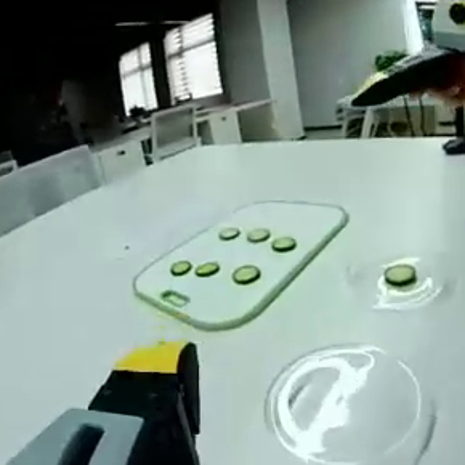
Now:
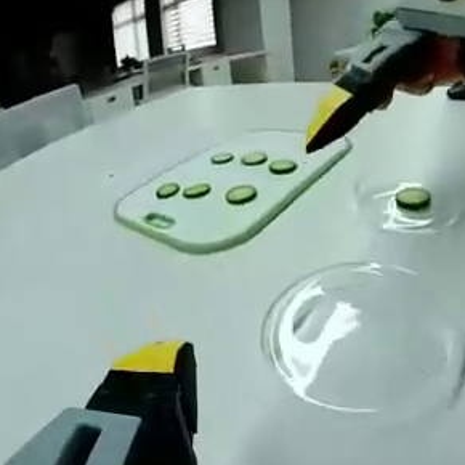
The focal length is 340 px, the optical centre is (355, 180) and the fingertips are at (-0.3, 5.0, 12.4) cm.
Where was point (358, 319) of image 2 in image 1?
[347, 393]
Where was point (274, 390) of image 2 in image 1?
[275, 450]
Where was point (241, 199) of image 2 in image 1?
[246, 279]
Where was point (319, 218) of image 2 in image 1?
[316, 298]
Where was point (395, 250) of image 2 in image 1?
[383, 330]
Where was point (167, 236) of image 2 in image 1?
[182, 314]
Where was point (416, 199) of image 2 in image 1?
[403, 276]
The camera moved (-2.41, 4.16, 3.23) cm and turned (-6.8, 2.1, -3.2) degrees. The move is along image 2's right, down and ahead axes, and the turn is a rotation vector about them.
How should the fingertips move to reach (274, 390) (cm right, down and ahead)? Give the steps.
Same point in image 1: (275, 450)
Lens distortion: too large to triangulate
Depth by eye: about 14.4 cm
Right of the camera: about -4.0 cm
Down from the camera: about 10.6 cm
Offset = (right, down, depth) - fingertips = (-4.0, 10.6, 14.4) - (-0.3, 5.0, 12.4) = (-3.7, 5.6, 2.0) cm
Between the fingers? no
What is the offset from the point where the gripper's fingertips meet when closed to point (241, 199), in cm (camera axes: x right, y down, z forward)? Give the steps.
Same point in image 1: (246, 279)
Lens distortion: too large to triangulate
Depth by eye: about 31.4 cm
Right of the camera: about -11.0 cm
Down from the camera: about 1.8 cm
Offset = (right, down, depth) - fingertips = (-11.0, 1.8, 31.4) - (-0.3, 5.0, 12.4) = (-10.7, -3.2, 19.0) cm
Between the fingers? no
